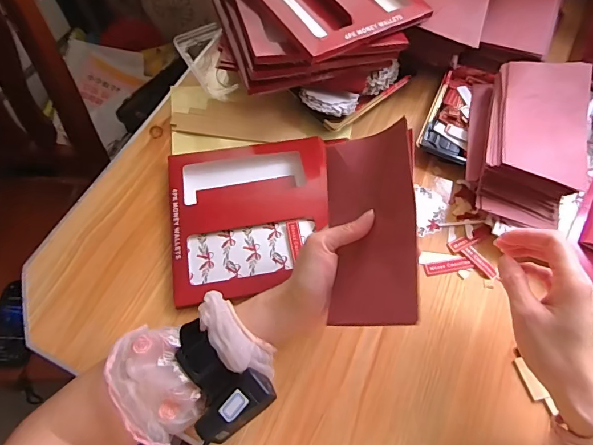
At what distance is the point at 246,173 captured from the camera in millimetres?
508

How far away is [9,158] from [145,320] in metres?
0.65

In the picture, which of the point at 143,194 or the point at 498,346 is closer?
the point at 498,346

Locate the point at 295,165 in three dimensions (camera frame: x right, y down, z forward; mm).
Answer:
(-1, -72, 504)

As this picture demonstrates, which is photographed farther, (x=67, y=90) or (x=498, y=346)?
(x=67, y=90)

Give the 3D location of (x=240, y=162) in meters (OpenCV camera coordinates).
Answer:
(-0.072, -0.077, 0.514)

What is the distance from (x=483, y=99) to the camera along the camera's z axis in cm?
54.1

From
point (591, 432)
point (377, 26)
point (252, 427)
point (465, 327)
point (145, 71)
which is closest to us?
point (591, 432)

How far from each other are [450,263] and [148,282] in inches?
13.55

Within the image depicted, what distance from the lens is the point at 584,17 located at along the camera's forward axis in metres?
0.63

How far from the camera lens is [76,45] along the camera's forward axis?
1.14m

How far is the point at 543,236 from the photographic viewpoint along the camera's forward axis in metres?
0.34

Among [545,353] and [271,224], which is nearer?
[545,353]

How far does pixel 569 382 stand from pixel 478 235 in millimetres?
198

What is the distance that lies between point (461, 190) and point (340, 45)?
0.23 m

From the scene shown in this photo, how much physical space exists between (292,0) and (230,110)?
161mm

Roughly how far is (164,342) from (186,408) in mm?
61

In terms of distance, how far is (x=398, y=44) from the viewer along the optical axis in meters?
0.50

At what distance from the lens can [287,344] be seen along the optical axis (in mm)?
415

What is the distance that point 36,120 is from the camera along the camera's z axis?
77.0cm

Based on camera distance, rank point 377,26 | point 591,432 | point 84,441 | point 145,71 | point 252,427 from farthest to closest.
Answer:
1. point 145,71
2. point 377,26
3. point 252,427
4. point 84,441
5. point 591,432

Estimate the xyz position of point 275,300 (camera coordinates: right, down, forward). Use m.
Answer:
(-0.020, 0.072, 0.366)

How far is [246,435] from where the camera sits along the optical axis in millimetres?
379
